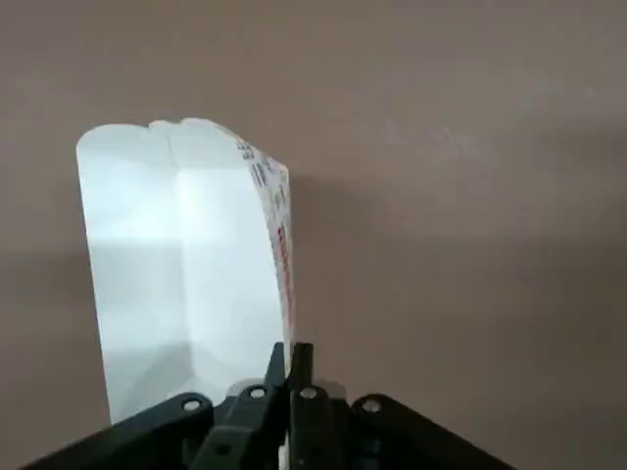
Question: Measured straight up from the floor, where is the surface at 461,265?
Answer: About 0 millimetres.

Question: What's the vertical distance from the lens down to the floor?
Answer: About 248 millimetres.

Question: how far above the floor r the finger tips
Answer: About 97 millimetres.

